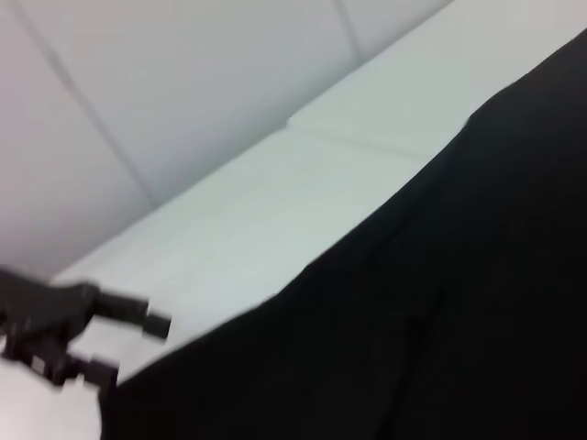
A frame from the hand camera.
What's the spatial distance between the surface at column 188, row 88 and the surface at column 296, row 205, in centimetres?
27.3cm
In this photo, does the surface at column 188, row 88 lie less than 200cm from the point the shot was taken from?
Yes
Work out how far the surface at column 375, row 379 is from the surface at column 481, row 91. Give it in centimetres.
39.8cm
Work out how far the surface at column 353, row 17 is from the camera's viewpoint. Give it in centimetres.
83.6cm
